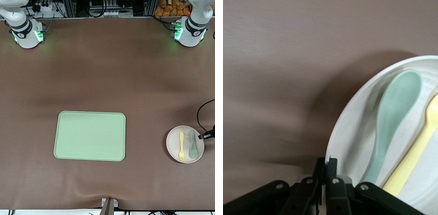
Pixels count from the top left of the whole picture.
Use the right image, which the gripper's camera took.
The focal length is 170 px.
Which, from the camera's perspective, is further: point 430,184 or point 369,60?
point 430,184

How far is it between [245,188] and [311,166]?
0.207 feet

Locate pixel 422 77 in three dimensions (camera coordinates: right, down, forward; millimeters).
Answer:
(93, -31, 171)

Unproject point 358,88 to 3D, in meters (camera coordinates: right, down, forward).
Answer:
(0.028, -0.019, 0.171)

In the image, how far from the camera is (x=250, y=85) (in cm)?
14.5

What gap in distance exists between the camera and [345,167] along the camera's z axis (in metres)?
0.17

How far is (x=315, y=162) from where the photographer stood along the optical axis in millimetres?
176

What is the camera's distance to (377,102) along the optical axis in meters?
0.17

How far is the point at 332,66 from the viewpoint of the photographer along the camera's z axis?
0.16m

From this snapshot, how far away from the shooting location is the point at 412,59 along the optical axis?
0.15 m

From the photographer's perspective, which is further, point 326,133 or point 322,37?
point 326,133

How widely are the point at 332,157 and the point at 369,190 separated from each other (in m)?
0.06

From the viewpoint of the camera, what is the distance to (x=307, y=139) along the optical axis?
0.17 m

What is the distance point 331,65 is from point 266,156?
10.2 cm

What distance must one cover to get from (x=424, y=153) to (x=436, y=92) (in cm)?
7.7

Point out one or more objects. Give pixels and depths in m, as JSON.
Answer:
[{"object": "fork", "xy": [426, 134], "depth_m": 0.195}, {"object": "spoon", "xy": [392, 116], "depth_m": 0.178}]

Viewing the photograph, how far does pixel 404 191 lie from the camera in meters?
0.21

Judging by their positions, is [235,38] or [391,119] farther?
[391,119]
